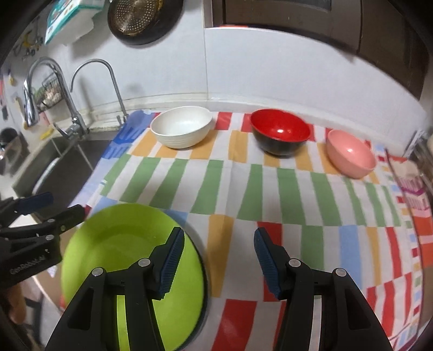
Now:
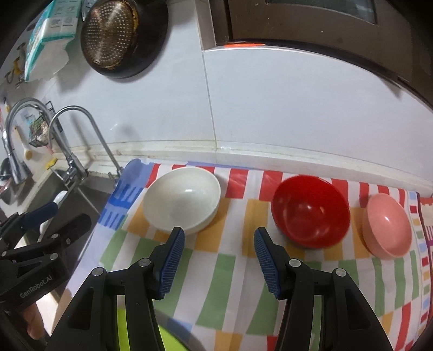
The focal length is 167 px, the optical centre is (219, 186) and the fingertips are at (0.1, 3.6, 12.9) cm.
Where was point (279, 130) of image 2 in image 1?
[257, 83]
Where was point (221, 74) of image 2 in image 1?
[216, 45]
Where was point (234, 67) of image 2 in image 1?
[225, 40]
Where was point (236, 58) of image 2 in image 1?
[228, 34]
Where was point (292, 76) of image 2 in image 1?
[268, 47]
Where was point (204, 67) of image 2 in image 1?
[203, 40]
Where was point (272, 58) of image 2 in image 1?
[255, 35]
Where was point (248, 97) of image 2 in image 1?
[234, 60]
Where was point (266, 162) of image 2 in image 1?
[246, 108]
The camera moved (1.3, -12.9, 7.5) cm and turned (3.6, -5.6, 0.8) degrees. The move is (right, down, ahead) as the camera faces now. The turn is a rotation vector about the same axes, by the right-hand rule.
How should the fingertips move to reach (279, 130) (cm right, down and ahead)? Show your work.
In image 1: (257, 83)
Lens distortion: too large to triangulate
Depth by eye ≈ 27.8 cm
Right of the camera ≈ 11.0 cm
Down from the camera ≈ -10.2 cm
From the fingertips = (right, down, depth) - fingertips = (11.0, -10.2, 27.8) - (0.1, 3.6, 12.9) = (10.9, -13.8, 14.9) cm
Would closing now pinch that exact spot? no
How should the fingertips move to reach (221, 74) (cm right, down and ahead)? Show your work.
In image 1: (216, 45)
Lens distortion: too large to triangulate
Depth by eye ≈ 23.0 cm
Right of the camera ≈ 0.4 cm
Down from the camera ≈ -18.3 cm
From the fingertips = (right, down, depth) - fingertips = (0.4, -18.3, 23.0) - (0.1, 3.6, 12.9) = (0.3, -21.9, 10.1) cm
Would closing now pinch that exact spot? no
